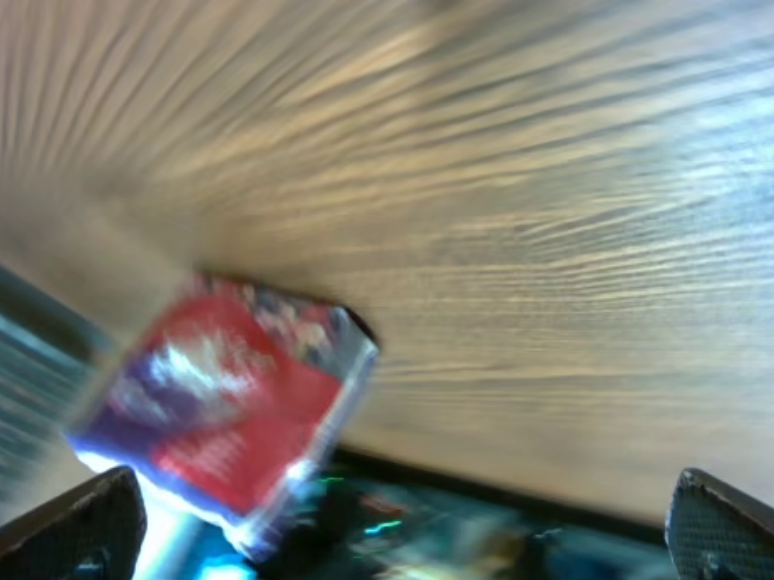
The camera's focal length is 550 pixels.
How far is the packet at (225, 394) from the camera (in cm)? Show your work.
True span ≈ 11.9 cm
Opposite edges: (167, 496), (283, 294)
Apparent span = √((283 − 167)² + (496 − 294)²) = 233 px
Depth = focal length × true span ÷ apparent span = 550 × 11.9 ÷ 233 = 28.1 cm
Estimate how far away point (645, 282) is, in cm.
18.1
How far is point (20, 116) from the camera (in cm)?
28.2
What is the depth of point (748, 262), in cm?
15.5
